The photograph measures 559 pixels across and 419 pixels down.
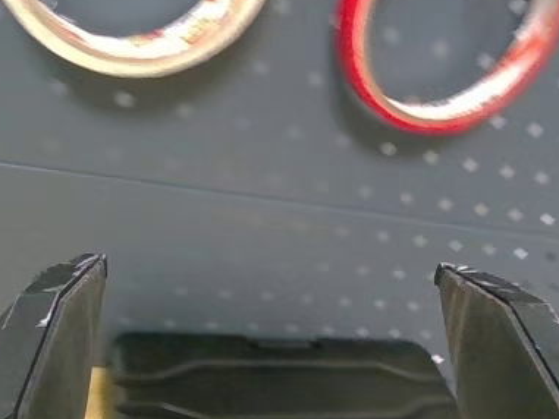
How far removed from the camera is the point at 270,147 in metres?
0.249

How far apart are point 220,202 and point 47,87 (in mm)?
88

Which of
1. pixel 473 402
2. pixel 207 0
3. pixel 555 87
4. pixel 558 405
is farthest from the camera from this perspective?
pixel 555 87

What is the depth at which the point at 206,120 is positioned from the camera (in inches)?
9.14

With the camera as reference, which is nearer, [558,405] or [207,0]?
[558,405]

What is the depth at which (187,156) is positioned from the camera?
0.784ft

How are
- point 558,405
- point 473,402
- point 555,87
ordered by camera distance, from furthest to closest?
point 555,87, point 473,402, point 558,405

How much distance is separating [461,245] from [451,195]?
0.121 feet

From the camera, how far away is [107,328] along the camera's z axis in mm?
279

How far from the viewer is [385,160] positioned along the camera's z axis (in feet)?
0.889

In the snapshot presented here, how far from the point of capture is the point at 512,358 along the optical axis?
0.098 meters

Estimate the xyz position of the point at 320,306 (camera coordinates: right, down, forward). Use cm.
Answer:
(2.2, 5.2, 31.4)

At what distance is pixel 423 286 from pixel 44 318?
0.266 m

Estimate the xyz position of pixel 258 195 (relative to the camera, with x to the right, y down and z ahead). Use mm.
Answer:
(-10, -6, 261)

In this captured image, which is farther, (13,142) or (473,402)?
(13,142)

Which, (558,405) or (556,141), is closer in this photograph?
(558,405)

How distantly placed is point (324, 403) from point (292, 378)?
0.020 metres

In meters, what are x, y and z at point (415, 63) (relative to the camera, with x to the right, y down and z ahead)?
(0.055, -0.060, 0.248)

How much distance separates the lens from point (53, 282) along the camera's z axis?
104 mm

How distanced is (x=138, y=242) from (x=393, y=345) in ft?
0.543

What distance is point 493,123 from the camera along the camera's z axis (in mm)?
278

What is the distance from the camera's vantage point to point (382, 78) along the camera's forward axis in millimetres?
246

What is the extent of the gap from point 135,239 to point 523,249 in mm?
215
